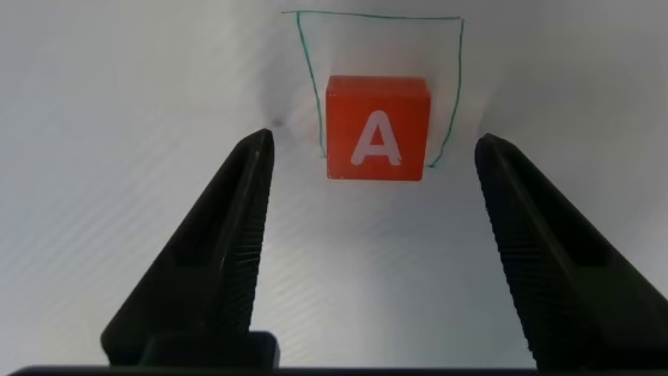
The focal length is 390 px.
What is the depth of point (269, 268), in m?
0.16
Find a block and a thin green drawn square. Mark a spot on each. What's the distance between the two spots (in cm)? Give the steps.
Block: at (377, 128), depth ≈ 11.3 cm
Thin green drawn square: at (378, 19), depth ≈ 11.2 cm
Offset in the image plane ≈ 3.2 cm
Depth offset = 11.3 - 11.2 = 0.1 cm
Total distance = √(offset in the image plane² + depth offset²) = √(3.2² + 0.1²) = 3.2 cm
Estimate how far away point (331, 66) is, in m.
0.12
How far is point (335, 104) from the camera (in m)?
0.11
